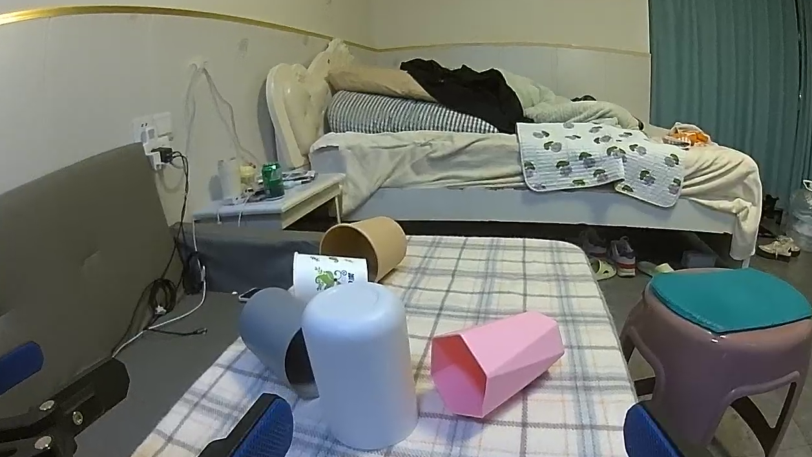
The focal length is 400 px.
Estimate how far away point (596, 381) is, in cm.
31.6
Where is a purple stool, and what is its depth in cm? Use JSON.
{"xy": [717, 352], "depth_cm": 44.2}
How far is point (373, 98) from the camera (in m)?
1.70
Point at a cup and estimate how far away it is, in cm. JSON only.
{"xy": [315, 273], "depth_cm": 40.1}
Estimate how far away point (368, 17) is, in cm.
244.2
